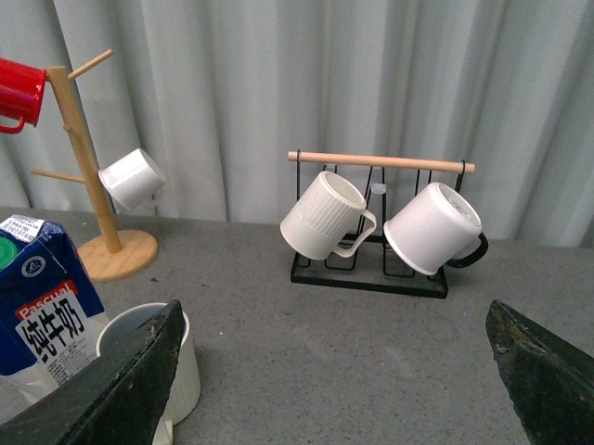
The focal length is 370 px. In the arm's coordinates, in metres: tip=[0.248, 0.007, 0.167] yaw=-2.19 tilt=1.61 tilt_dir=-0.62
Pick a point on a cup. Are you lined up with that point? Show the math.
Cup: pixel (330, 206)
Spot straight below the gripper: below the picture
Offset right in the picture: about 0.027 m
Offset up in the picture: about 0.338 m
Picture right, in the arm's axes = (cos(yaw), sin(yaw)) = (cos(-2.19), sin(-2.19)) = (-0.580, -0.814)
Picture up, in the arm's axes = (-sin(yaw), cos(yaw)) = (0.814, -0.580)
Move = offset right * picture right + offset up * picture up = 0.027 * (-0.580, -0.814) + 0.338 * (0.814, -0.580) = (0.259, -0.218) m
New position = tip + move = (0.248, 0.007) + (0.259, -0.218) = (0.507, -0.211) m
Length of the move = sqrt(0.259^2 + (-0.218)^2) = 0.339 m
Lined up (within 0.02 m)? 0.339 >= 0.02, so no
